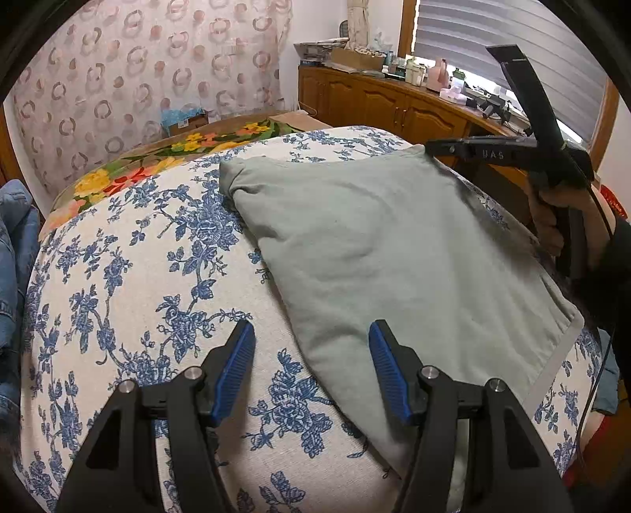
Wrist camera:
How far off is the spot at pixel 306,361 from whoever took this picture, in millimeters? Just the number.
111
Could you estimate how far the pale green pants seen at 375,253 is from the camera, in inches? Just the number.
6.1
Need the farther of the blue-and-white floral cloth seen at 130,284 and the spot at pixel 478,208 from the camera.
spot at pixel 478,208
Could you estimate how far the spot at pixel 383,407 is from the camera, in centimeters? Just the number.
9.3
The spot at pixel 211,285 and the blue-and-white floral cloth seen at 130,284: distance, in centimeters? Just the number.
6.8
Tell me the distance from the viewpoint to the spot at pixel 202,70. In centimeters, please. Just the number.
123.0
